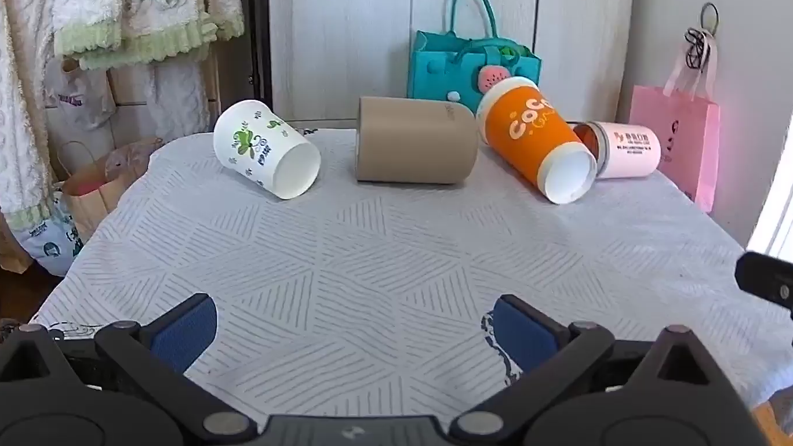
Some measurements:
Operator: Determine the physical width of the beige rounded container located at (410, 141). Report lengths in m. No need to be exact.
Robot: 0.07 m
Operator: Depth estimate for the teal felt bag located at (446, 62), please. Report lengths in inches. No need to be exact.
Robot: 34 in
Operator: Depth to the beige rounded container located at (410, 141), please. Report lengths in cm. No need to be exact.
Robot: 36 cm
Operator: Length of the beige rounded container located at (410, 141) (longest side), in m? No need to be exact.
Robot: 0.11 m
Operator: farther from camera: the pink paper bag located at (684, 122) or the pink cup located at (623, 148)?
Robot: The pink paper bag
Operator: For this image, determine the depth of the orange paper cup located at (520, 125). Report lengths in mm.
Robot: 394 mm
